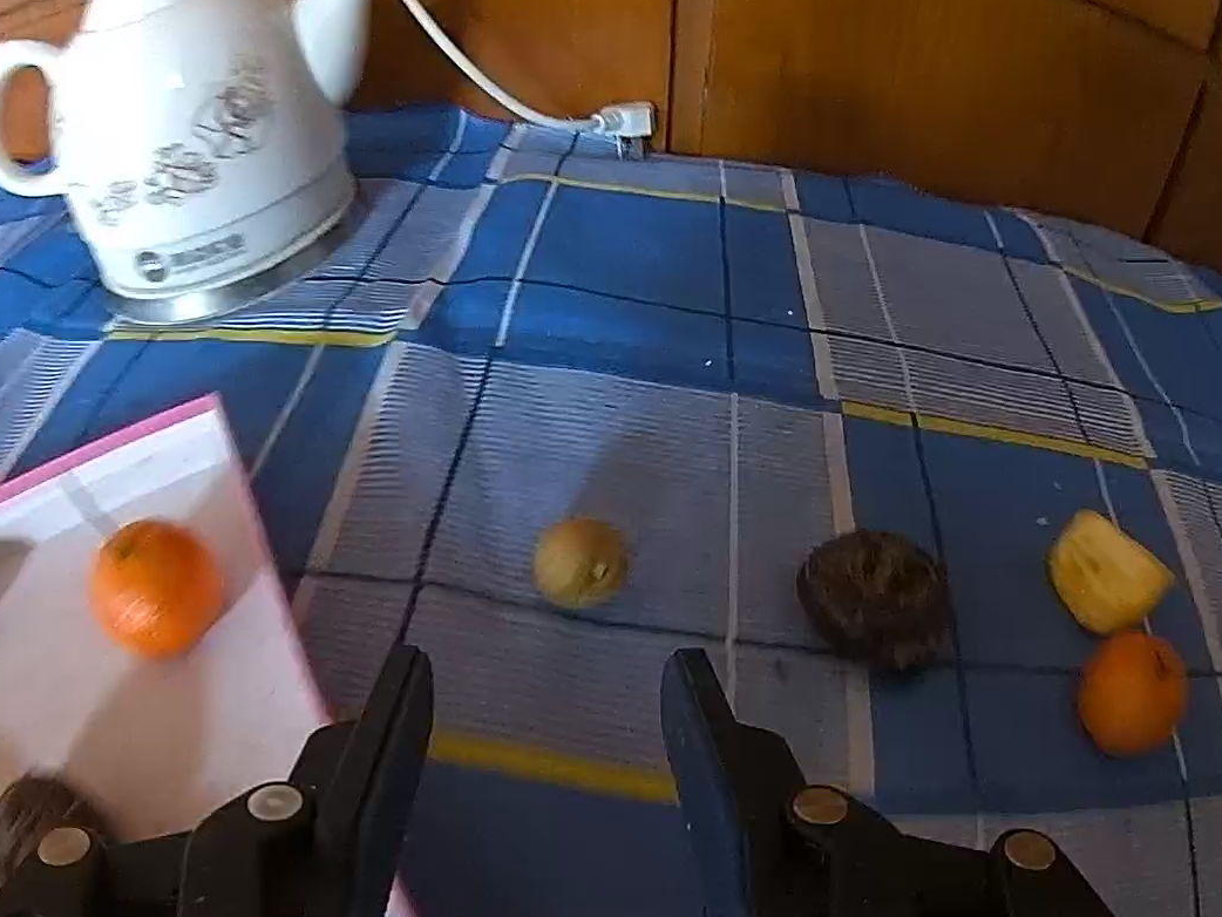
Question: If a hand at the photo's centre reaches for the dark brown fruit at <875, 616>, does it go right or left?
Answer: right

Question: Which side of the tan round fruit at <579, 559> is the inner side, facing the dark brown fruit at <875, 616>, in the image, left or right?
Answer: right

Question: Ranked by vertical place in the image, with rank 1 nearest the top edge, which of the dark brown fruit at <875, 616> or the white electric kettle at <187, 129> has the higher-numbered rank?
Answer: the dark brown fruit

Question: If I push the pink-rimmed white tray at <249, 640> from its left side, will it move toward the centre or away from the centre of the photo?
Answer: toward the centre

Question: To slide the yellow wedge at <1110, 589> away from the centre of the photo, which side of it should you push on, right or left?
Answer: left

